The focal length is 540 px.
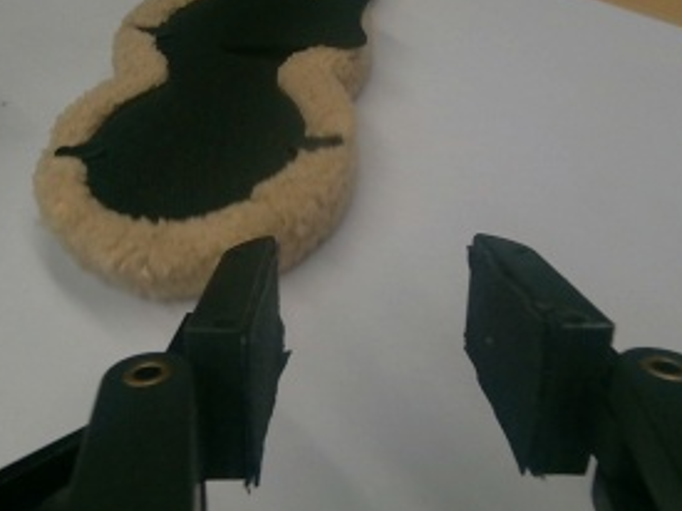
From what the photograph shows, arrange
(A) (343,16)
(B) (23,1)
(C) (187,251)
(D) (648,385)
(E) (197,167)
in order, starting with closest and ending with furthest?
(D) (648,385)
(C) (187,251)
(E) (197,167)
(A) (343,16)
(B) (23,1)

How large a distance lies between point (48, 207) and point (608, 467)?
196 mm

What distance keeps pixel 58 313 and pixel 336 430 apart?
0.370ft

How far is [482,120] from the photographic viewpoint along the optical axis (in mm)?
253

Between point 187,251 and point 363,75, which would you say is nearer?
point 187,251

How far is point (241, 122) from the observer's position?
0.222 metres

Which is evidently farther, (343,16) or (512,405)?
(343,16)

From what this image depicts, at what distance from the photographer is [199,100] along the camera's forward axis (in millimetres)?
232

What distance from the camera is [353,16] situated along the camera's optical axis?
256 mm

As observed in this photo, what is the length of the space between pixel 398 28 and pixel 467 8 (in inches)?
1.78

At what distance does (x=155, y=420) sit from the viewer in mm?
60

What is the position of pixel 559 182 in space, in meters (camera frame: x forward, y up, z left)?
(0.226, 0.031, -0.091)

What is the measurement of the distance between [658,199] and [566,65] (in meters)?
0.095

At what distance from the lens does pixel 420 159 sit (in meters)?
0.239

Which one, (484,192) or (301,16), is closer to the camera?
(484,192)

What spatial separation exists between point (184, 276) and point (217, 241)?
16 mm

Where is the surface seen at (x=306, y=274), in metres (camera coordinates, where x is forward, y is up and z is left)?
(0.203, -0.007, 0.013)

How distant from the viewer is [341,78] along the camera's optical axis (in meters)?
0.244

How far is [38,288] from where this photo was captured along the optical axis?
0.673ft

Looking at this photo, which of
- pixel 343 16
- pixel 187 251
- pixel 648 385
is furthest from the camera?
pixel 343 16

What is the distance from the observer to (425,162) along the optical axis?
237mm

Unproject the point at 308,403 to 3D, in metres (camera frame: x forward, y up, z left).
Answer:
(0.173, -0.047, 0.010)

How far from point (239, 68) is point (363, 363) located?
5.86 inches
